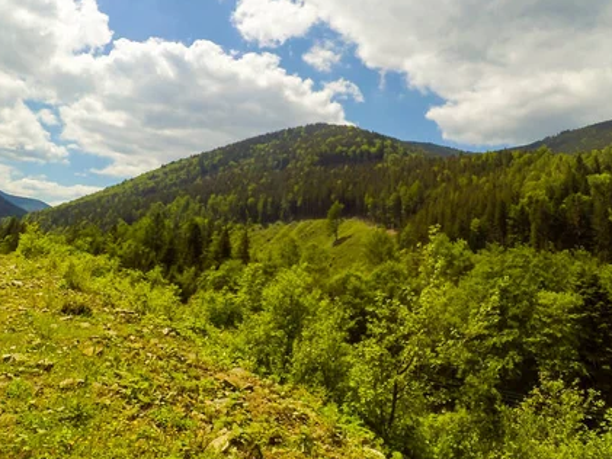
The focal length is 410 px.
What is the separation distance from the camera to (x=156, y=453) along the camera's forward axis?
27.3 feet

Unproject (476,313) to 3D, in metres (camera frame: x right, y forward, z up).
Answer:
(7.36, 17.96, -3.58)

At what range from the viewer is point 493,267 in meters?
73.0

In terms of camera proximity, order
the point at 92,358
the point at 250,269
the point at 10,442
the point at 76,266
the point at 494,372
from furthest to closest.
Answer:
the point at 250,269, the point at 494,372, the point at 76,266, the point at 92,358, the point at 10,442

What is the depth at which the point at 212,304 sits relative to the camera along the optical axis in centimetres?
3979

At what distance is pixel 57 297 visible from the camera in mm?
17491

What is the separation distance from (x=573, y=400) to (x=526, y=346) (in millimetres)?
35443

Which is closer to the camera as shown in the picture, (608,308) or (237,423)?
(237,423)

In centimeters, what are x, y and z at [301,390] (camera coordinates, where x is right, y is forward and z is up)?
(-15, 1570, -587)

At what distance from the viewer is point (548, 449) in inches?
604

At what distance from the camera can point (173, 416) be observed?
958 centimetres

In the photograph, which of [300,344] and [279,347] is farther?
[279,347]

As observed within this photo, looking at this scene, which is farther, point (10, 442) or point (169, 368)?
point (169, 368)

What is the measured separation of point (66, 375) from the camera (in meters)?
10.7

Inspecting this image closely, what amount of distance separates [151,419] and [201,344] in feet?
25.9

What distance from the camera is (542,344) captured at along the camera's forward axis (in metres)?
54.8

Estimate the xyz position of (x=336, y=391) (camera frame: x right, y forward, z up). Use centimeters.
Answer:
(135, 1862, -704)

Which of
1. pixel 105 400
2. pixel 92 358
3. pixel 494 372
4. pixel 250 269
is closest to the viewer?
pixel 105 400

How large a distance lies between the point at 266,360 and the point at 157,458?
15.1 m

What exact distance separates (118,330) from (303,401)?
692 cm

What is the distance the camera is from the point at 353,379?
17348 millimetres

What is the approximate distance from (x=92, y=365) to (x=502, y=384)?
56808 mm

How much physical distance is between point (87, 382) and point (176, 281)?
69.2 meters
